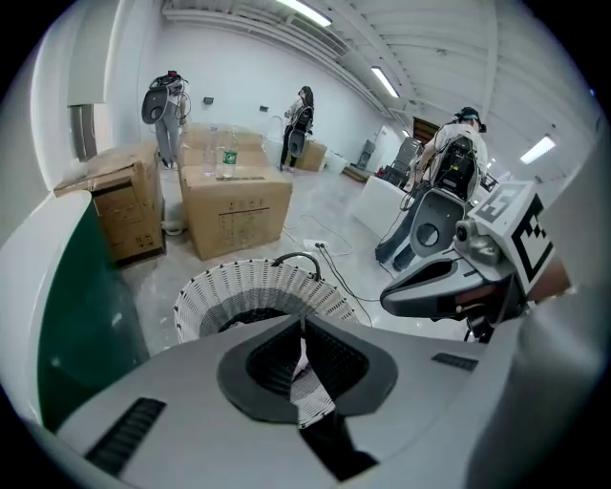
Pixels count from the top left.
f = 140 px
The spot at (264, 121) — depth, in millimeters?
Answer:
I'd estimate 2409 mm.
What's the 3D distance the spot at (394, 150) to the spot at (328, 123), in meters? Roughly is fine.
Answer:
I get 3.35 m.
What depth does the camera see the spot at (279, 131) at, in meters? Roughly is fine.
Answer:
Looks like 2.61 m.
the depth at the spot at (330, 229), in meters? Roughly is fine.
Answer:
It's about 1.43 m away.
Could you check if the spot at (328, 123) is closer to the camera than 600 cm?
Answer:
Yes.
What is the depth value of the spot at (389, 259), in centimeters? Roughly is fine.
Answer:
Maybe 126 cm.
